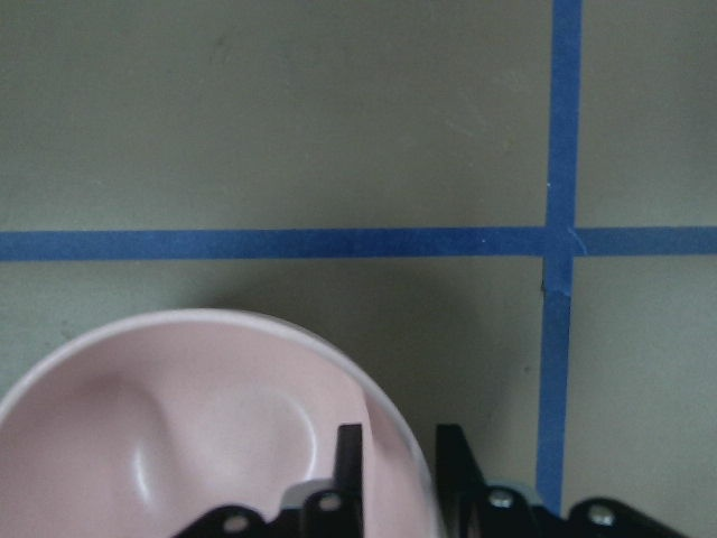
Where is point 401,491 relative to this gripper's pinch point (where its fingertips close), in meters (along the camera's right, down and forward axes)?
(0.000, 0.005, -0.012)

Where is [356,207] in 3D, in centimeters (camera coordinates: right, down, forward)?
(-0.1, -2.1, 17.7)

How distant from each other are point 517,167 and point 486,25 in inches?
1.88

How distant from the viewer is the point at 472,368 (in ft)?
0.60

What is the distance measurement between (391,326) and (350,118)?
72 mm

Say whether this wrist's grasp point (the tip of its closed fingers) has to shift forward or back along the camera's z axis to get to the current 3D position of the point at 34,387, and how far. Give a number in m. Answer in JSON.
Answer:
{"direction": "back", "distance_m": 0.032}

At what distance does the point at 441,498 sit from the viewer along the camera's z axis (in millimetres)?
138

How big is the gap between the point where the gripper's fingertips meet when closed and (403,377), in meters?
0.03

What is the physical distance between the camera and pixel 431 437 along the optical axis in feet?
0.61

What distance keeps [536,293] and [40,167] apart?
173 millimetres

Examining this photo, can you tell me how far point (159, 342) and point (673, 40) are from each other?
193 mm

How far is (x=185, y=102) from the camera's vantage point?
0.17 meters

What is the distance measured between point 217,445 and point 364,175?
0.11 m

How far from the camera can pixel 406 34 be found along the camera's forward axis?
0.17 metres

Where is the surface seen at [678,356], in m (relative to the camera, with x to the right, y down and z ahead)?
(0.114, 0.031, 0.185)

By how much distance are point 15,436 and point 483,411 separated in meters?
0.14

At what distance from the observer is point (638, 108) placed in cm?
17.5

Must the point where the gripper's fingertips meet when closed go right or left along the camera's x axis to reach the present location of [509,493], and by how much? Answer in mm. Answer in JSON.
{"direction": "right", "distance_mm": 21}

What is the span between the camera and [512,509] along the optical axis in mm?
109

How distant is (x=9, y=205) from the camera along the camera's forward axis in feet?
0.57

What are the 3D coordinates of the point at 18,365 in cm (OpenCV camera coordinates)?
(-11.9, 3.3, 18.0)

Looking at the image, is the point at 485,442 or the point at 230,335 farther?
the point at 485,442

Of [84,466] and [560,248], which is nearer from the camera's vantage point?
[84,466]

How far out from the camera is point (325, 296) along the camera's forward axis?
0.589 feet
